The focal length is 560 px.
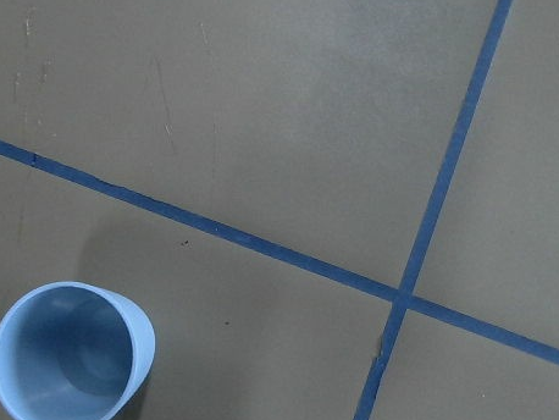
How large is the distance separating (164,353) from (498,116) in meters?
0.295

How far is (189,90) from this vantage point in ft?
1.381

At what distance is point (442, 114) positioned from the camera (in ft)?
1.381

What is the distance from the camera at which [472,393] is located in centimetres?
39.0

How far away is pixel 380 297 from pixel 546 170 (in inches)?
5.97

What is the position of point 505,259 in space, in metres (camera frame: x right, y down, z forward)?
(0.159, 0.035, 0.405)

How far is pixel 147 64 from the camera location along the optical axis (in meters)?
0.424

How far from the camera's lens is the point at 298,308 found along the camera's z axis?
397mm

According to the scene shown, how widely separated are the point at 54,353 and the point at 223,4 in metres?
0.281

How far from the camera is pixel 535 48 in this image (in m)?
0.430

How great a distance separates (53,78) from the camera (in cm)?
42.1

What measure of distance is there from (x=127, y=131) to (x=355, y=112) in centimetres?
17.0

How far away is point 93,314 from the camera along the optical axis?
386 mm

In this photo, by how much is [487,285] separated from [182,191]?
0.742ft

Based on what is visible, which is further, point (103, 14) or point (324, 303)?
point (103, 14)

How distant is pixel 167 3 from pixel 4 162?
17.3 cm

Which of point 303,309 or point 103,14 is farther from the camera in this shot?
point 103,14

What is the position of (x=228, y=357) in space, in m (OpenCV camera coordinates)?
(-0.035, 0.102, 0.391)

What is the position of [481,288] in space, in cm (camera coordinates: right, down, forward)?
(14.1, 5.5, 40.1)

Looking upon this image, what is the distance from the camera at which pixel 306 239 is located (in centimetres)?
40.5

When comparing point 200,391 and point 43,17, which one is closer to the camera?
point 200,391
